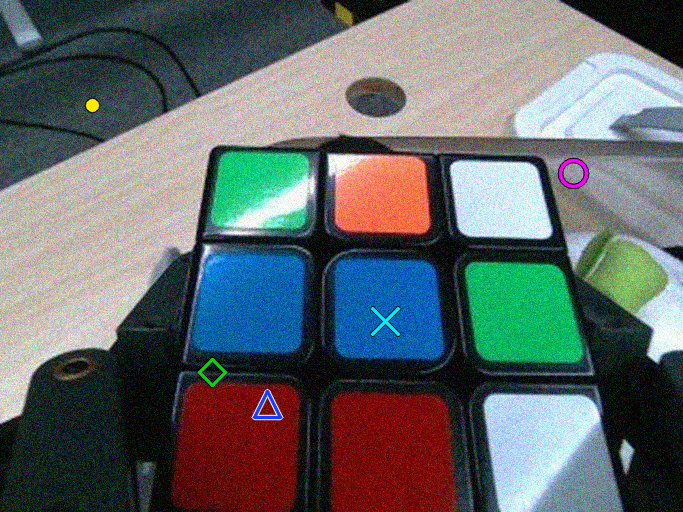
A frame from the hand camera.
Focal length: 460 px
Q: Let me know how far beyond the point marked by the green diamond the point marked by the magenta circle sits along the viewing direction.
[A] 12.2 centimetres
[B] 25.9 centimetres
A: A
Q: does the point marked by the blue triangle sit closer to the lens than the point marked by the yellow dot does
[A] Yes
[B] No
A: A
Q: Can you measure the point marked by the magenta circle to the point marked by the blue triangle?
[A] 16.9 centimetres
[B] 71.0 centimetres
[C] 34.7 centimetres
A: A
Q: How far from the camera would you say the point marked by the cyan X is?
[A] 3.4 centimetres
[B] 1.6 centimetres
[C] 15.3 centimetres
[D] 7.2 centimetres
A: D
